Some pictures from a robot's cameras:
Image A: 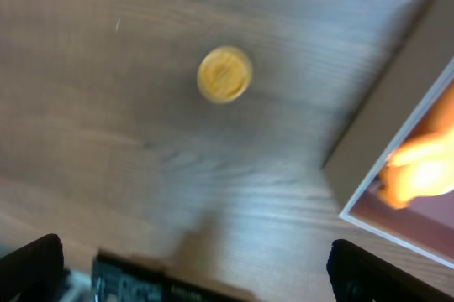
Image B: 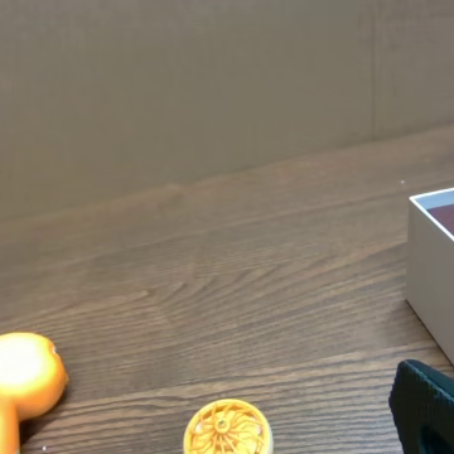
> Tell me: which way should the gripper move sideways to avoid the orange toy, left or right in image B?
Right.
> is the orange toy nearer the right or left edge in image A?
Right.
